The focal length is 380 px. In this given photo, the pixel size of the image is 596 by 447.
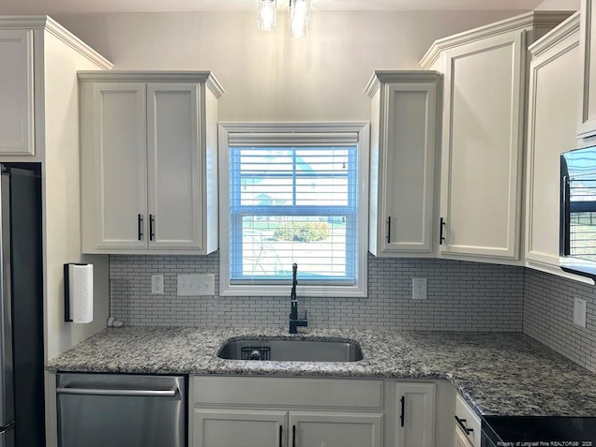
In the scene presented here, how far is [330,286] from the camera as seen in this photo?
2.40m

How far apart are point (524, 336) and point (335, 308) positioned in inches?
43.7

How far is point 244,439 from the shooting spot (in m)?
1.78

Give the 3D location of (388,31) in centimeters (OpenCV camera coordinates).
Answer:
(55, -117, 232)

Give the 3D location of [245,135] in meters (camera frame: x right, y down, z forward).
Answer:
(-0.32, -0.55, 2.36)

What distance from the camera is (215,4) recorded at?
7.36 ft

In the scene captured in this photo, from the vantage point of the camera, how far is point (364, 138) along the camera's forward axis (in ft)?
7.62

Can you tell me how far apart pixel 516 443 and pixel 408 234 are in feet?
3.45

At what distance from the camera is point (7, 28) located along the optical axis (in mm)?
1727

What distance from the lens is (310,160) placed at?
2.39 metres

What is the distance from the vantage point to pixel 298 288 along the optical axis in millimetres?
2399

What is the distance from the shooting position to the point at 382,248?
2.06m

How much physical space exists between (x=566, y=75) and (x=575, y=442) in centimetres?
132

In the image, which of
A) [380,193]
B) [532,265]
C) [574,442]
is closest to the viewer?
[574,442]

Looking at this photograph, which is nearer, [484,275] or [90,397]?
[90,397]

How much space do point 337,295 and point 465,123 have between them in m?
1.22

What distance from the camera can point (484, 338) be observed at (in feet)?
7.17

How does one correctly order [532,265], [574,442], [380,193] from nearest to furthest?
1. [574,442]
2. [532,265]
3. [380,193]

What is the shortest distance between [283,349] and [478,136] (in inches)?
62.1

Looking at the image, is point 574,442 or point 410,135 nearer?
point 574,442

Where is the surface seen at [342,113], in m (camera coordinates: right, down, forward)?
(0.27, -0.68, 2.34)

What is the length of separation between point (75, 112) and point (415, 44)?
1988 millimetres

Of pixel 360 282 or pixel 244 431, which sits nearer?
pixel 244 431
